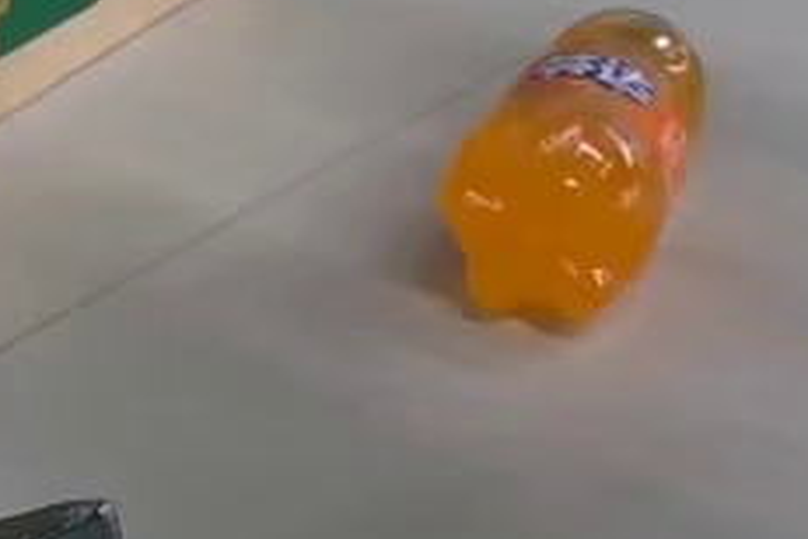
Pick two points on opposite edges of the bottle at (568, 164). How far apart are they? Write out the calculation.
Actual span ≈ 5.0 cm
Edge pixels: (483, 121), (667, 214)
Span in the image = √((667 − 483)² + (214 − 121)²) = 206 px
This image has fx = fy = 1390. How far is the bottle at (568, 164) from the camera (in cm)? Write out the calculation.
Distance from the camera = focal length × actual span / span in the image = 1390 × 5.0 / 206 = 33.7 cm
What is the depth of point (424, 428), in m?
0.30
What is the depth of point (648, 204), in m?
0.33
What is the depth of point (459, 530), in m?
0.27
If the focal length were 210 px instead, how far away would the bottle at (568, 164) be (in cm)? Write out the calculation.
Distance from the camera = focal length × actual span / span in the image = 210 × 5.0 / 206 = 5.1 cm
